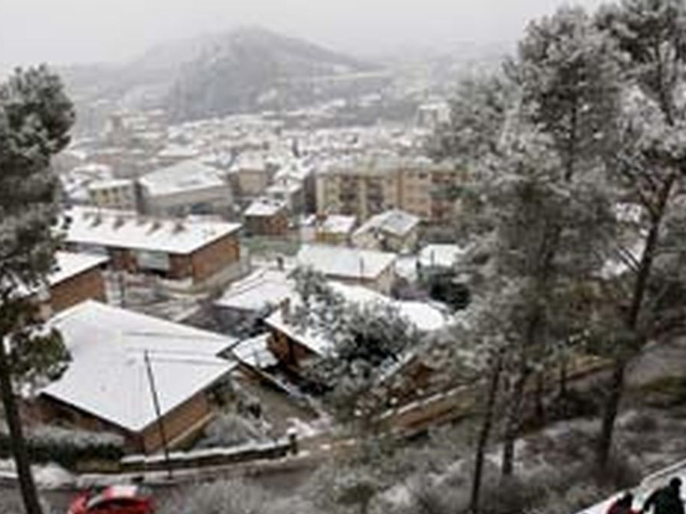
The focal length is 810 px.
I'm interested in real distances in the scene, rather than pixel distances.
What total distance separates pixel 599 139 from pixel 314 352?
1439 cm

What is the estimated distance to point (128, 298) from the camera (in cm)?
3771

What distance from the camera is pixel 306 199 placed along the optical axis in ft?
241

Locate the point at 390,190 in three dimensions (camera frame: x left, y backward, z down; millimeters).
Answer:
(-3845, -65459, -5362)

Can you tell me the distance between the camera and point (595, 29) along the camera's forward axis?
11.2 m

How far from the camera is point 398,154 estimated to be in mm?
72871

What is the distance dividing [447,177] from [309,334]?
6.53m

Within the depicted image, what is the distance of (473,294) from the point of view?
498 inches

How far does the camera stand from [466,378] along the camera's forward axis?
13.5 metres

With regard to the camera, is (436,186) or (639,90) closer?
(639,90)

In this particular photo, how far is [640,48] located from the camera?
11.9 meters

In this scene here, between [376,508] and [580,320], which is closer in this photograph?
[580,320]

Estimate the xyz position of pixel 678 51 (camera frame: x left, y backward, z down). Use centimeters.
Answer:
(-493, -1201, -302)

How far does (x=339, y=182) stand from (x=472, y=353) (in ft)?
186

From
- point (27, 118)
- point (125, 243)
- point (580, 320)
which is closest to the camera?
point (27, 118)

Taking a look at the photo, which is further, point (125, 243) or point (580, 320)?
point (125, 243)

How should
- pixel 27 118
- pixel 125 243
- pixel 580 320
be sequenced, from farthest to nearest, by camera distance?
1. pixel 125 243
2. pixel 580 320
3. pixel 27 118

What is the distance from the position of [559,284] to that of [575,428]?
7.97 m

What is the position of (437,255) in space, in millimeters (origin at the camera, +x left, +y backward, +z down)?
(-5286, -45587, -85)

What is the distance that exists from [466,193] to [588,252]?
6.51ft

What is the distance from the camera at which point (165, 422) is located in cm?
2081

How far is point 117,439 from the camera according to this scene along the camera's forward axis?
19.6 meters

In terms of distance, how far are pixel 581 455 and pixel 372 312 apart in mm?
6319
